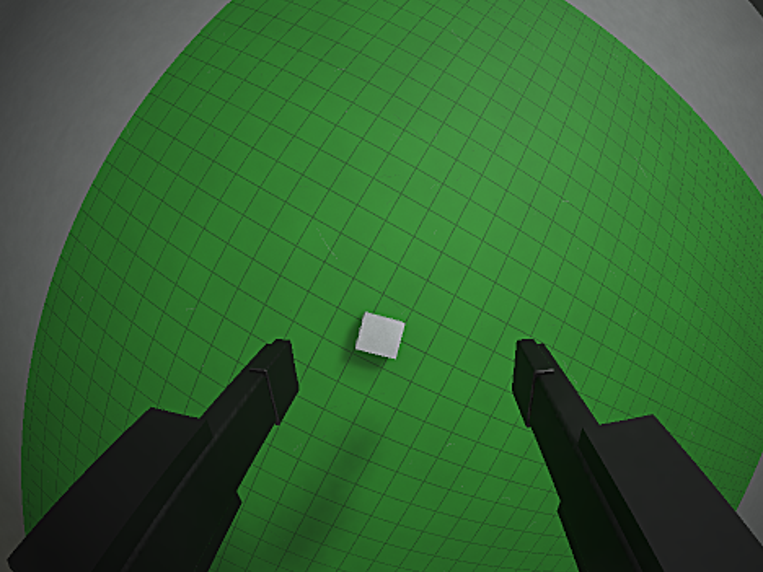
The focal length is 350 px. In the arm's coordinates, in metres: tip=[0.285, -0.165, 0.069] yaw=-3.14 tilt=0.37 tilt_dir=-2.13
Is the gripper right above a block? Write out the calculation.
Block: at (380, 334)
Spot straight below the gripper: (383, 341)
Error right in the picture ≈ -0.002 m
Error up in the picture ≈ 0.005 m
Picture right, in the arm's axes = (cos(yaw), sin(yaw)) = (cos(-3.14), sin(-3.14)) = (-1.000, -0.002)
Picture up, in the arm's axes = (-sin(yaw), cos(yaw)) = (0.002, -1.000)
Move = error right × picture right + error up × picture up = -0.002 × (-1.000, -0.002) + 0.005 × (0.002, -1.000) = (0.002, -0.005) m
Goal = tip + move = (0.285, -0.165) + (0.002, -0.005) = (0.287, -0.170) m
Length of the move = √(0.002² + (-0.005)²) = 0.005 m
Lined up (within 0.02 m)? 0.005 < 0.02, so yes
